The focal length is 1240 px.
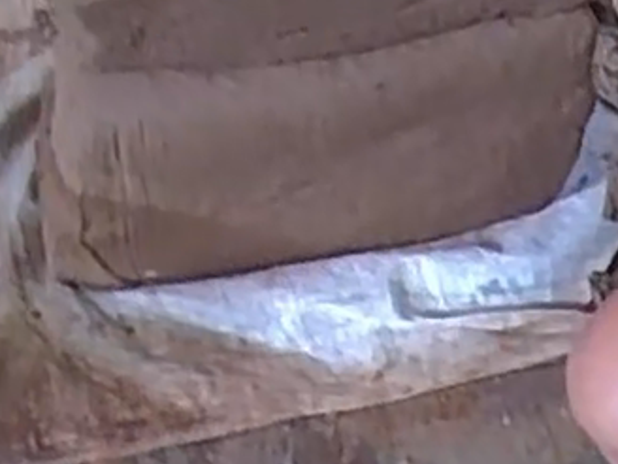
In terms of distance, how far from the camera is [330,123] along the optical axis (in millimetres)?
702

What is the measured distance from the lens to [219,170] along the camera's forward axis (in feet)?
2.339

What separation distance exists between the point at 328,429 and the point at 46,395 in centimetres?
16.1

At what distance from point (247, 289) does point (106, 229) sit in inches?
3.72

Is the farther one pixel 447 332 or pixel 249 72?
pixel 447 332

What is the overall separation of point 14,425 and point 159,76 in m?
0.210

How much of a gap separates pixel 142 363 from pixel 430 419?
17.3 cm

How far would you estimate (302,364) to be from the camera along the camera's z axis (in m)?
0.750

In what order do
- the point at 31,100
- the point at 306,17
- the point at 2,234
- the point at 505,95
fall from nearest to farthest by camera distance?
1. the point at 306,17
2. the point at 505,95
3. the point at 2,234
4. the point at 31,100

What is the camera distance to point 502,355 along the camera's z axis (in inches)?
29.70

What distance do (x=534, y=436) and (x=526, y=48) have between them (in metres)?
0.223

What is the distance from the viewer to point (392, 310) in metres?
0.760

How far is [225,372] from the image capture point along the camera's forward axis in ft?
2.442

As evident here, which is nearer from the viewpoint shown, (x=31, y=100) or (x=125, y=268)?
(x=125, y=268)

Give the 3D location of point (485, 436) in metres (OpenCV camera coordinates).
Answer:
(0.102, 0.118, 0.720)

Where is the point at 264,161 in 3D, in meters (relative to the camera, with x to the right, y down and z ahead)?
(-0.025, -0.041, 0.714)

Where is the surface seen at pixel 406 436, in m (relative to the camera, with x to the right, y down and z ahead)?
(0.056, 0.117, 0.720)

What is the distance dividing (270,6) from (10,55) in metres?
0.389

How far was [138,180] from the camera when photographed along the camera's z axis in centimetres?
70.9

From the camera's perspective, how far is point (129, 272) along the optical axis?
77.8 cm

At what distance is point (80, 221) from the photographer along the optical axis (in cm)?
73.1

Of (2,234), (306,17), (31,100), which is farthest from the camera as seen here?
(31,100)

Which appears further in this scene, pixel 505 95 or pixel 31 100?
pixel 31 100
